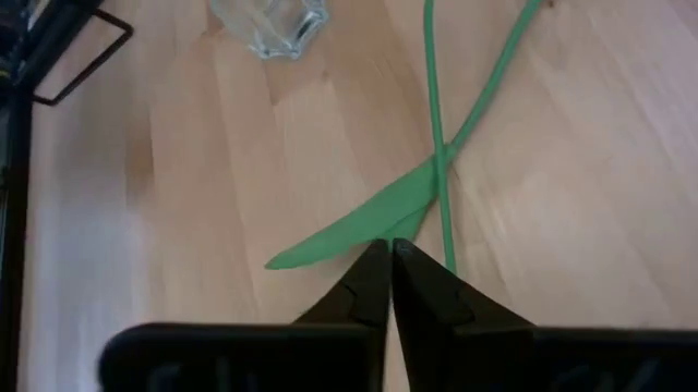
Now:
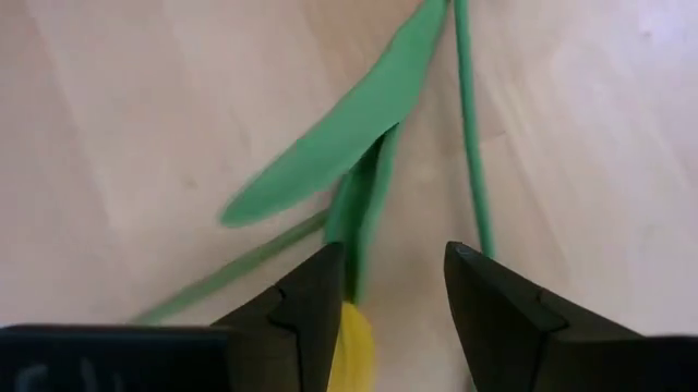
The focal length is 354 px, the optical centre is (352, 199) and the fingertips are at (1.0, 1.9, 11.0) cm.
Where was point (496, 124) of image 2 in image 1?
[479, 234]
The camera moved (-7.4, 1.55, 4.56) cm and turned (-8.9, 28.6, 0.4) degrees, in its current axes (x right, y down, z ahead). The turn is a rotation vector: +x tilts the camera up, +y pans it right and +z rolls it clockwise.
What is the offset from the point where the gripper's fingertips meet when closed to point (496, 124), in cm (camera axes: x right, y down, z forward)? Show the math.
Same point in image 1: (479, 234)
Lens distortion: small
Without the rotation = (479, 234) rotated by (8.9, -28.6, -0.4) degrees = (296, 177)
Disparity in x = 296 - 496 = -200 px
Pixels from centre = 296 - 352 = -56 px
Depth = (focal length × move right - pixels from centre × move ahead) / disparity = (354 × (-7.4) - (-56) × 4.56) / (-200) = (-2619.6 - (-255.36)) / (-200) = -2364.24 / (-200) = 11.8 cm
Right of the camera = (x - centre x) × depth / focal length = (496 - 352) × 11.8 / 354 = 4.8 cm
Down from the camera = (y - centre y) × depth / focal length = (124 - 199) × 11.8 / 354 = -2.5 cm
From the fingertips = (right, down, depth) - fingertips = (4.8, -2.5, 11.8) - (1.0, 1.9, 11.0) = (3.8, -4.4, 0.8) cm
Would the fingertips close on that exact spot? no
